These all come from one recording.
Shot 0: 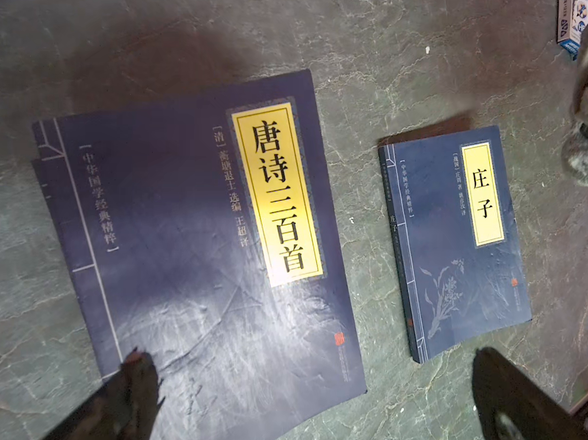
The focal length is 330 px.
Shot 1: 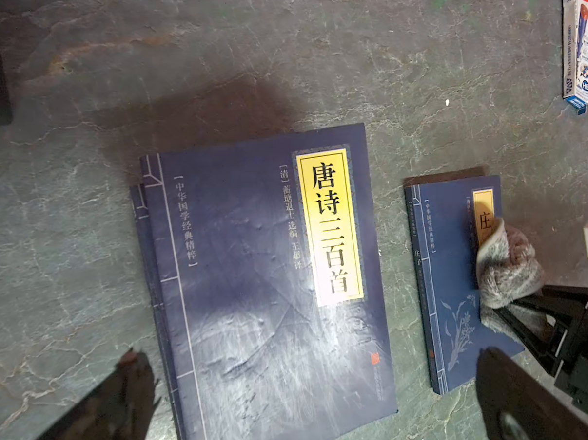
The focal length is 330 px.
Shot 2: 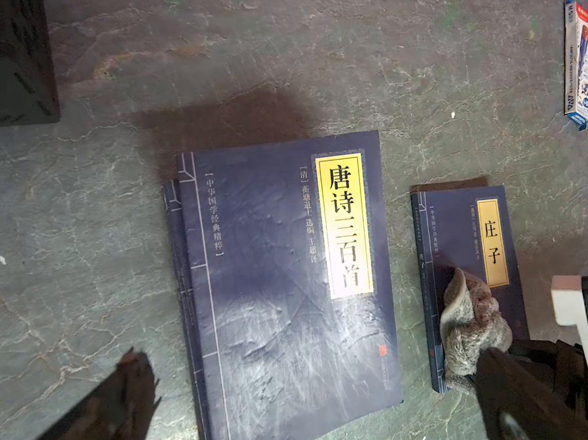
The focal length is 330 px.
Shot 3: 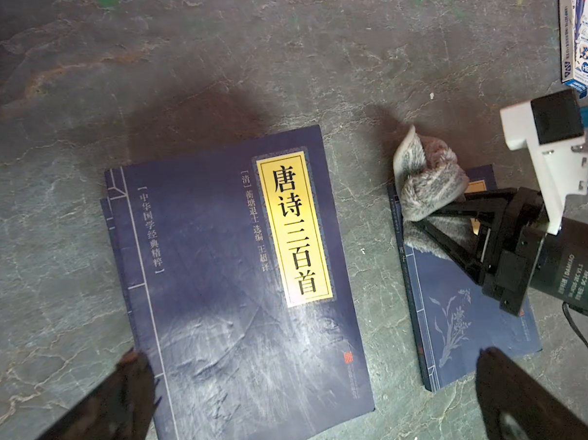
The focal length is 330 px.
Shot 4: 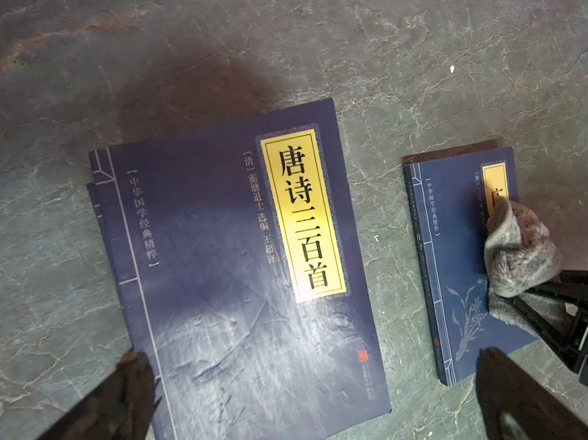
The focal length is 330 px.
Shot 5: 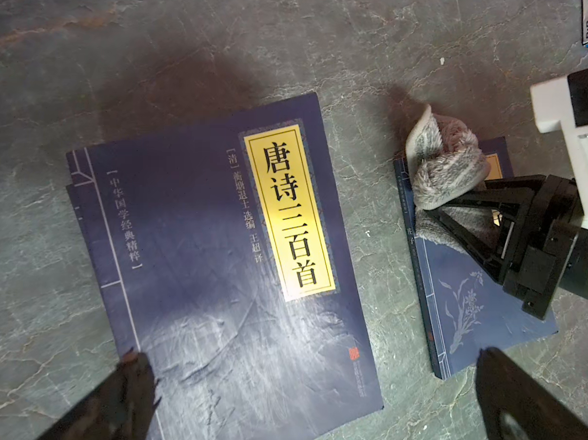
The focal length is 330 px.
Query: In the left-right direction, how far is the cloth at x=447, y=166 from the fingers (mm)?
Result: Right: 99 mm
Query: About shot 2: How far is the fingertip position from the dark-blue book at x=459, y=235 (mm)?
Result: 305 mm
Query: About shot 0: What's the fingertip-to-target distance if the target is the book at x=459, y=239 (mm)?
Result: 263 mm
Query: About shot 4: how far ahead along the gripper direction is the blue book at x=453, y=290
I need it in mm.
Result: 160 mm
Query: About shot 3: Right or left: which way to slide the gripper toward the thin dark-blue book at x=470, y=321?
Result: Right
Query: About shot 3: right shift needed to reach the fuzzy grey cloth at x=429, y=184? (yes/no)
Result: Yes
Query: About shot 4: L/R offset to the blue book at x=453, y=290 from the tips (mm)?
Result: Right: 125 mm
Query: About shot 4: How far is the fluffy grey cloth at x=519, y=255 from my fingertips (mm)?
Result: 252 mm
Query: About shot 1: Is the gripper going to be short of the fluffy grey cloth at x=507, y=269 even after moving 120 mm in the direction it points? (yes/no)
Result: Yes
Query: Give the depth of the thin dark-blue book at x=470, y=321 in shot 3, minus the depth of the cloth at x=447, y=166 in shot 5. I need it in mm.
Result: 81 mm
